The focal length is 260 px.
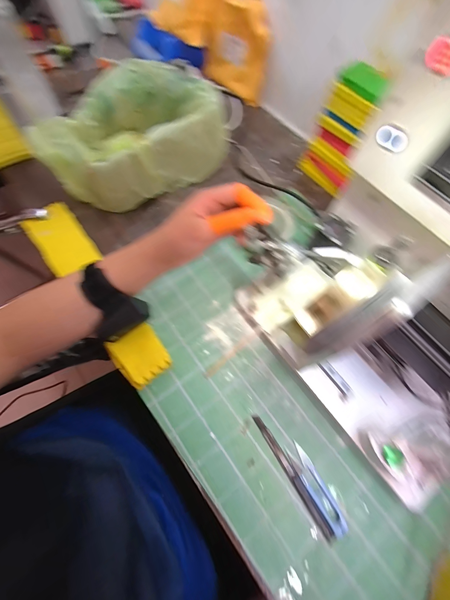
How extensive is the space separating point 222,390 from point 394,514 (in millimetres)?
251

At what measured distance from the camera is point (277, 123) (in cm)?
62.4

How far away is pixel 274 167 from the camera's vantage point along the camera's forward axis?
1.867 ft

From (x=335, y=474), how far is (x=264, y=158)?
0.592 metres

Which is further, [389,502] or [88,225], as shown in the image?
[88,225]

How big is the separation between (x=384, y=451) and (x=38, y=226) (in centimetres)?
62.1

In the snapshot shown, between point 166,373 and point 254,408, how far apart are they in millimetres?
132

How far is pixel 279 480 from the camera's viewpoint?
32.0cm

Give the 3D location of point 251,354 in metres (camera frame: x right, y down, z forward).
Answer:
(0.040, 0.082, 0.383)

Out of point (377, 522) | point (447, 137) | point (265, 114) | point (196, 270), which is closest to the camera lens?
point (447, 137)

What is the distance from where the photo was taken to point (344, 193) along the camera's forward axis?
13.87 inches

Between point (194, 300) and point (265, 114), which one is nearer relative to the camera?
point (194, 300)

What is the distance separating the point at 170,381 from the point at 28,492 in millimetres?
183

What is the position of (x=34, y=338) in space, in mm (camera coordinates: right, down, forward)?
(-229, 46, 309)

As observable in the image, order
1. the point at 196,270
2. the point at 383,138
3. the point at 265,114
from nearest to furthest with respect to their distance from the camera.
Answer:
the point at 383,138 → the point at 196,270 → the point at 265,114

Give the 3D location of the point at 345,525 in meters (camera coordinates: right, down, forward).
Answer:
(0.141, 0.265, 0.301)

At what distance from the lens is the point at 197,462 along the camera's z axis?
326 mm

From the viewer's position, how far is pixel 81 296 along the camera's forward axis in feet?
1.051

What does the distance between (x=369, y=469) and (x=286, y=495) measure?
0.375ft

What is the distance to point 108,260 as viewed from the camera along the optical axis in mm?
324

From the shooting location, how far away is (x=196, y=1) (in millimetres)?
587

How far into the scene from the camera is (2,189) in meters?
0.862

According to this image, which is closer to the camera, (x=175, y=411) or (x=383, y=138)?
(x=383, y=138)
